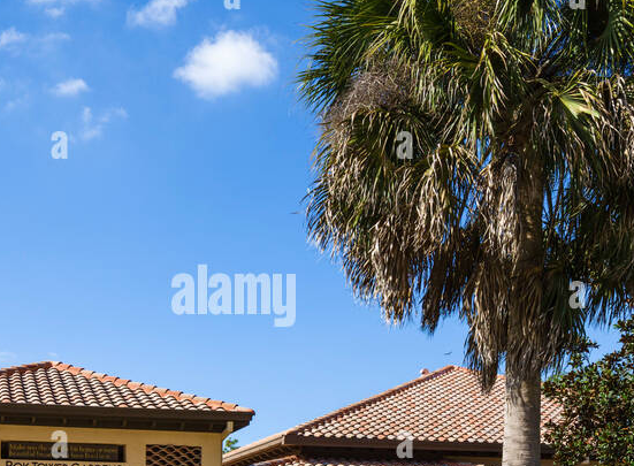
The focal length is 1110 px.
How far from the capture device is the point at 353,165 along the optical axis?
13.3 meters

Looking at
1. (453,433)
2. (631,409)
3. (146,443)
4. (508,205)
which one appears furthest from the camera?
(453,433)

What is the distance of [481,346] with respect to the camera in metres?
13.5

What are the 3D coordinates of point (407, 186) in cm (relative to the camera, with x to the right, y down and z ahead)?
(104, -52, 1310)

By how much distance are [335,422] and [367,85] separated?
50.4 feet

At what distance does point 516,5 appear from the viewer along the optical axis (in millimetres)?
13151

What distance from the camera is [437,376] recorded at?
32.2 metres

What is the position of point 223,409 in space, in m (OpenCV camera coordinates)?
(-1.88, 3.55, 22.08)

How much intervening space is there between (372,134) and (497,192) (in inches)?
64.6

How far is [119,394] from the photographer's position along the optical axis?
73.3ft

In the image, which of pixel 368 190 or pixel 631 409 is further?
pixel 631 409

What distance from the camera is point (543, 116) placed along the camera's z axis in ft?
41.8

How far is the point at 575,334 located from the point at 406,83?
366 cm

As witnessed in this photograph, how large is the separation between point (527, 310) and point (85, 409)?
10.7 m

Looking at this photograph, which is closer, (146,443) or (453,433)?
(146,443)

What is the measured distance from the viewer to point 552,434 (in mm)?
18597

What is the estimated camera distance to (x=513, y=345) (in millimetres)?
13261

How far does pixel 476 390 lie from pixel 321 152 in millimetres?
17763

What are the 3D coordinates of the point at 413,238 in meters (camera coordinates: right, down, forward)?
(1.11, 0.08, 13.06)

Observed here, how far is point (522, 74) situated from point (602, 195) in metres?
1.74

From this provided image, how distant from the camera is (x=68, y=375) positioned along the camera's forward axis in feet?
78.2

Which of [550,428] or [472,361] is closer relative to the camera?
[472,361]

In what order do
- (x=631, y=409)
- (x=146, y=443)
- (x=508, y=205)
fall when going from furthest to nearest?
(x=146, y=443), (x=631, y=409), (x=508, y=205)
